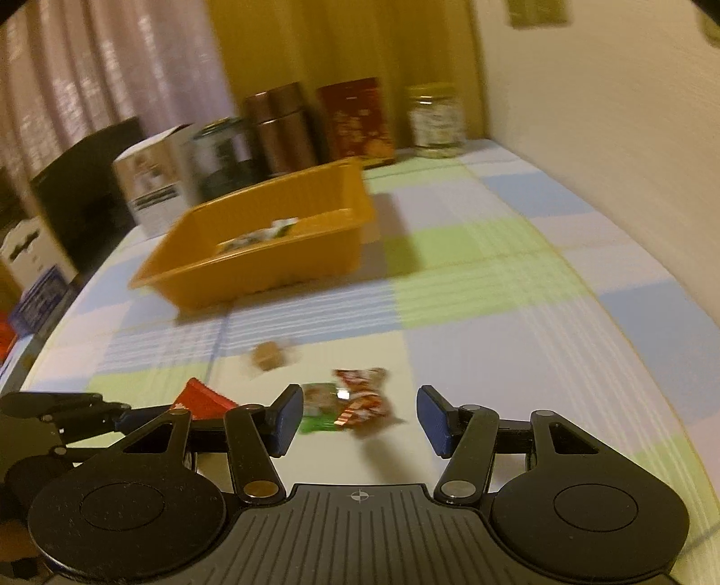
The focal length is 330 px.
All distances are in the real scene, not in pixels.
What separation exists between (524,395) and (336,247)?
20.5cm

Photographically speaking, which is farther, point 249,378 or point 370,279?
point 370,279

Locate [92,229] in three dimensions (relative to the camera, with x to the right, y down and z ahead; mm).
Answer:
(-774, -239, 736)

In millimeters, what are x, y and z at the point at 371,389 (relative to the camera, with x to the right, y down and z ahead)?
(8, 51, 220)

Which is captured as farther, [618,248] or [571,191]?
[571,191]

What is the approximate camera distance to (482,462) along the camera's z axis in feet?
0.217

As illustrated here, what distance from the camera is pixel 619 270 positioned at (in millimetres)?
259

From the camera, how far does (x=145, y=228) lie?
56.7 centimetres

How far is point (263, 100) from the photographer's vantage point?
0.479m

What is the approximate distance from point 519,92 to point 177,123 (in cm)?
142.9

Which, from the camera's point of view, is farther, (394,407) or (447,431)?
(394,407)

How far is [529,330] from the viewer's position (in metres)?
0.237

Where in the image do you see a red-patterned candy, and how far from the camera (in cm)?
[365, 392], 21.4 cm

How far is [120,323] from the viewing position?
37.0 centimetres

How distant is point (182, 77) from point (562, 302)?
1.653 m

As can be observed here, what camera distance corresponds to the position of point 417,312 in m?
0.279

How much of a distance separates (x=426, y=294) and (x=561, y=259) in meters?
0.147

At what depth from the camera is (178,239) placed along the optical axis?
1.333 feet

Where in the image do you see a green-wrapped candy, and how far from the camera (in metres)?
[317, 405], 0.210 metres
